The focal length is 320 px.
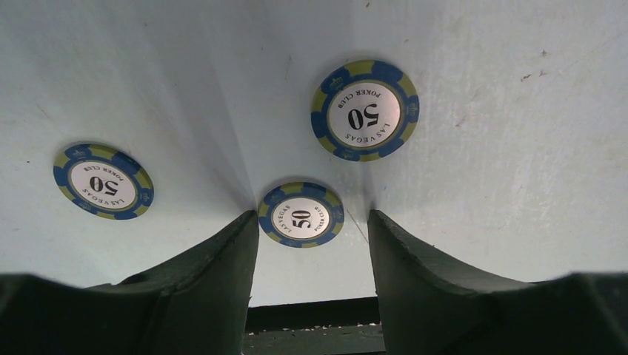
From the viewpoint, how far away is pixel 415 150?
0.130 metres

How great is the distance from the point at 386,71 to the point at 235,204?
0.087 meters

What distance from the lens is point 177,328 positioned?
0.063m

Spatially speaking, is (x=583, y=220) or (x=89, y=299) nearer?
(x=89, y=299)

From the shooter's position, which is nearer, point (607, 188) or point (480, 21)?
point (480, 21)

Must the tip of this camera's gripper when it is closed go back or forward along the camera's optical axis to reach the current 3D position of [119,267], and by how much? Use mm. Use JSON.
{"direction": "forward", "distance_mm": 24}

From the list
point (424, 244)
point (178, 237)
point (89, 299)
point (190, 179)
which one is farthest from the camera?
point (178, 237)

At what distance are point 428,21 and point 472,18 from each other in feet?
0.045

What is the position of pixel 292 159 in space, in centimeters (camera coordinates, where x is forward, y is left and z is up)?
(13.2, 0.9, 0.8)

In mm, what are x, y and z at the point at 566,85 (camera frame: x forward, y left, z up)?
(113, -90, 34)

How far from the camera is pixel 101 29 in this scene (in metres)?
0.102

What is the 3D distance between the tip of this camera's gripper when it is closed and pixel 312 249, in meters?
0.025

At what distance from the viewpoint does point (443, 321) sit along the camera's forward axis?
0.061 meters

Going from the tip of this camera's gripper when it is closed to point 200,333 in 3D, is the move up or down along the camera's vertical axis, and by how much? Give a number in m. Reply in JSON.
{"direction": "down", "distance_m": 0.019}

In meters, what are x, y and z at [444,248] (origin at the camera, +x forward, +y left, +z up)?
(0.166, -0.067, -0.037)

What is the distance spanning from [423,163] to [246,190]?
77mm

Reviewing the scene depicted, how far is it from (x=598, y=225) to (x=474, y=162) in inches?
3.22

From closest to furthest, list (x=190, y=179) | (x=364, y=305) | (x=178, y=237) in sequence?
(x=190, y=179) → (x=178, y=237) → (x=364, y=305)

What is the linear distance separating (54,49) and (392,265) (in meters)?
0.133

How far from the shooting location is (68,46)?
0.105 m

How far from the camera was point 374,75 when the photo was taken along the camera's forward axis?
110mm

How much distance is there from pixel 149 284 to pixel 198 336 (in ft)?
0.059

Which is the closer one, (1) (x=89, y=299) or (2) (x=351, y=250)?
(1) (x=89, y=299)

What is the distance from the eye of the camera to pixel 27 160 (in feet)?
0.433

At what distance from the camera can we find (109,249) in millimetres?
165

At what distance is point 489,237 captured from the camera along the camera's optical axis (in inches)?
6.33

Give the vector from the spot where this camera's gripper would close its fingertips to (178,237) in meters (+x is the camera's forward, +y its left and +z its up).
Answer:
(0.010, 0.067, -0.012)
